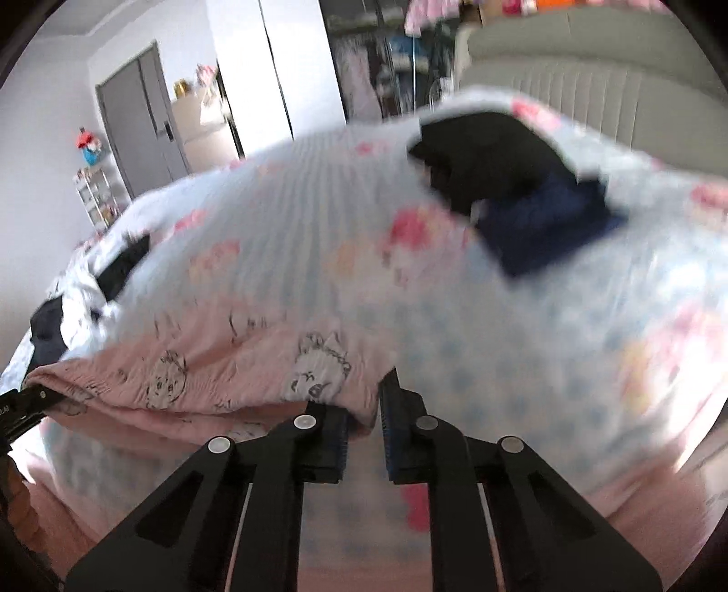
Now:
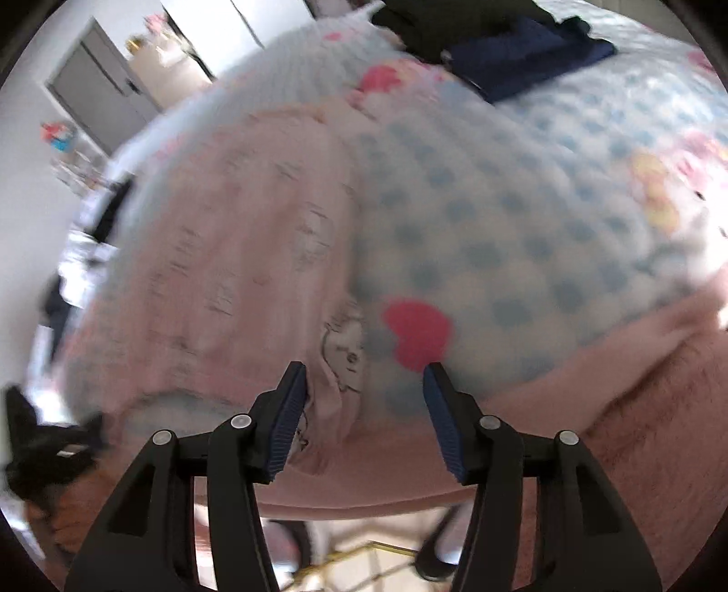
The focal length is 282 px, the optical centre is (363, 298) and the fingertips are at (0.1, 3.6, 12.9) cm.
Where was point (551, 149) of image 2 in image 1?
[554, 340]
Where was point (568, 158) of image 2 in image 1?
[567, 350]
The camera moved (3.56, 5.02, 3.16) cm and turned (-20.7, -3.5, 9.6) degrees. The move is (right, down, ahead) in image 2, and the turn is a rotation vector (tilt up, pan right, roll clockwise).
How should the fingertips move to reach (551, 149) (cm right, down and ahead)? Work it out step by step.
Same point in image 1: (554, 340)
Lens distortion: too large to triangulate
Estimated depth ≈ 15.6 cm
Right of the camera ≈ 14.3 cm
Down from the camera ≈ -11.3 cm
Offset = (right, down, depth) − fingertips = (14.3, -11.3, 15.6) − (0.1, 3.6, 12.9) = (14.2, -14.9, 2.7) cm
Is that point where the fingertips would close? no
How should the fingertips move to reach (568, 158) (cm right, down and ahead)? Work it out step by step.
Same point in image 1: (567, 350)
Lens distortion: too large to triangulate
Estimated depth ≈ 14.7 cm
Right of the camera ≈ 15.1 cm
Down from the camera ≈ -10.3 cm
Offset = (right, down, depth) − fingertips = (15.1, -10.3, 14.7) − (0.1, 3.6, 12.9) = (15.0, -13.9, 1.8) cm
Is that point where the fingertips would close? no
